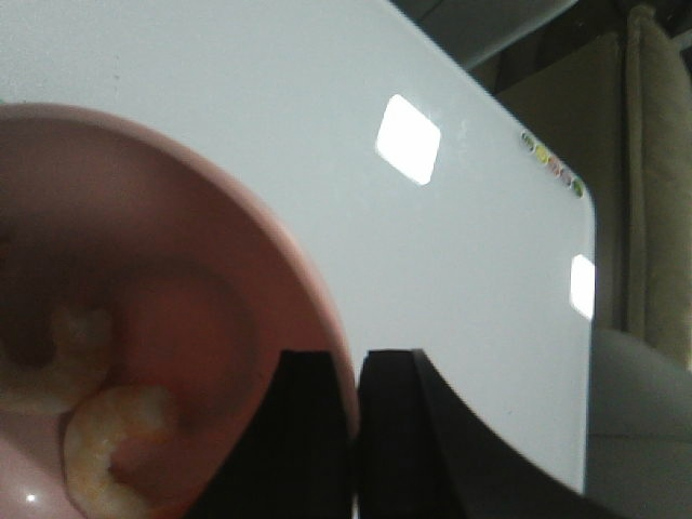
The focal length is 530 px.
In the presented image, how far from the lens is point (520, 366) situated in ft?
1.882

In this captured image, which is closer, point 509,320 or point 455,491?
point 455,491

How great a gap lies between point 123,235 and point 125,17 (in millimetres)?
288

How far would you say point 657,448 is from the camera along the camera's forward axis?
0.623 meters

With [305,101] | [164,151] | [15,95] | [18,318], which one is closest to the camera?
[164,151]

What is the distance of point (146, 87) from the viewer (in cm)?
38.1

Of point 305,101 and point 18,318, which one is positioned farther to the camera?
point 305,101

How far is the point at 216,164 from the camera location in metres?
0.391

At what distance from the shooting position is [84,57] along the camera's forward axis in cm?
35.7

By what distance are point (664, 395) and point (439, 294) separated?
338 millimetres

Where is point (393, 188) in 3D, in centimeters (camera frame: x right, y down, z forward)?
(4.9, -5.7, 51.7)

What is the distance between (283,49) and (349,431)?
0.434 m

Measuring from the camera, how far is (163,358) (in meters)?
0.173

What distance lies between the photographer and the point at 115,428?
170 mm

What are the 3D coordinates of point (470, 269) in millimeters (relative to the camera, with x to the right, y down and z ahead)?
(135, 24, 561)

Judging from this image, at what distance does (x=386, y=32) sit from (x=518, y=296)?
12.73 inches

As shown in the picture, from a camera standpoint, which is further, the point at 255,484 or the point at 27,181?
the point at 27,181

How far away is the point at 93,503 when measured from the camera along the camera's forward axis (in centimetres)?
16.9

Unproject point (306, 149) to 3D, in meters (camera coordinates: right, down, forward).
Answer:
(-0.031, -0.084, 0.460)

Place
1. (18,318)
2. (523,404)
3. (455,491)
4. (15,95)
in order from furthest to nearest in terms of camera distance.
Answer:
(523,404) > (15,95) > (18,318) > (455,491)

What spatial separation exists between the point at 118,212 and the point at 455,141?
499 millimetres

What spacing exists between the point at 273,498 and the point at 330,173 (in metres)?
0.409

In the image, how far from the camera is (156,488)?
0.170 metres
